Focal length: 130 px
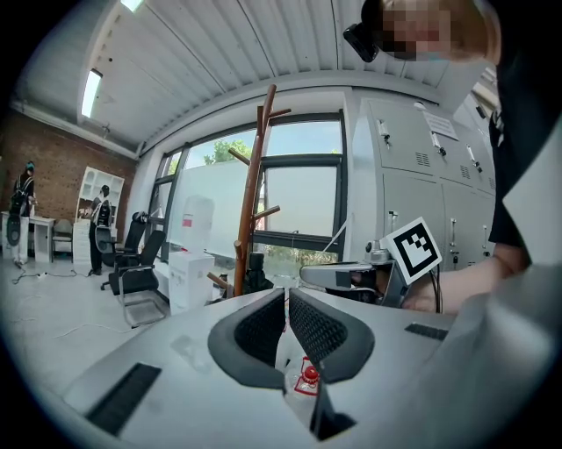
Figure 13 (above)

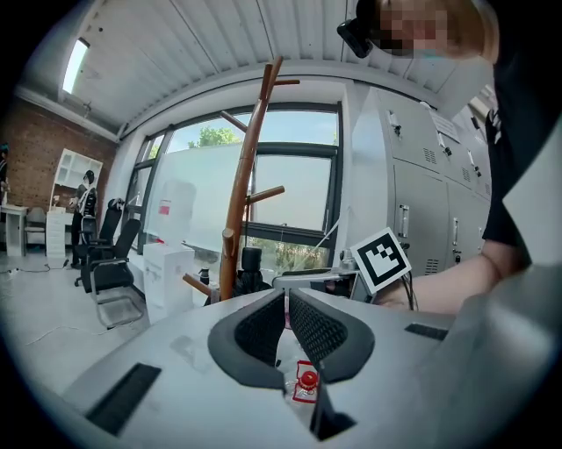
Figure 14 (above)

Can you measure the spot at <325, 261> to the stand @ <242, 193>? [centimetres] 103.5
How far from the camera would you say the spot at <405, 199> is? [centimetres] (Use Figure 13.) 38.4
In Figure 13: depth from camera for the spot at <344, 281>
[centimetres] 15.5
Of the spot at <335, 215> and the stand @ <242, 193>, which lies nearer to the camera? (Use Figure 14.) stand @ <242, 193>
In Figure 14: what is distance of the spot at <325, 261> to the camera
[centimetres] 110.6
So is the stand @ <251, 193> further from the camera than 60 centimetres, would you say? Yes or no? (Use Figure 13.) No
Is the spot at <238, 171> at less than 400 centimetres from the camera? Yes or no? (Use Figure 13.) Yes
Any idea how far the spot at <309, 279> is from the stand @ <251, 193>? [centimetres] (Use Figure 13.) 28.8
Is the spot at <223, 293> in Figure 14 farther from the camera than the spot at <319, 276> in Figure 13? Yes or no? Yes
